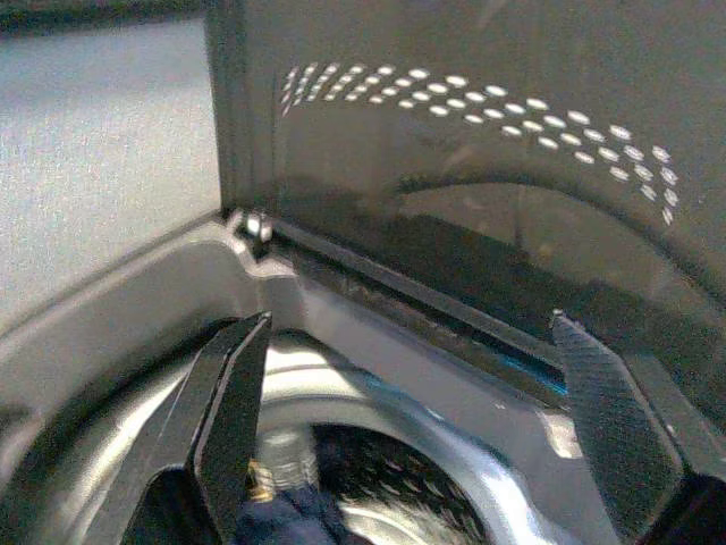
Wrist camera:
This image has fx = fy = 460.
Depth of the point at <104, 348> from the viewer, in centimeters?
39.1 centimeters
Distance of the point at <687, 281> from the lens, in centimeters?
22.4 centimeters
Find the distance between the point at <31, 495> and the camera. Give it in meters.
0.342 meters
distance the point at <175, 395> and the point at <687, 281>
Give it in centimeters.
24.1 centimeters
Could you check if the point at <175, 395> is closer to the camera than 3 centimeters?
no
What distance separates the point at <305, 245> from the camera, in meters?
0.395 meters
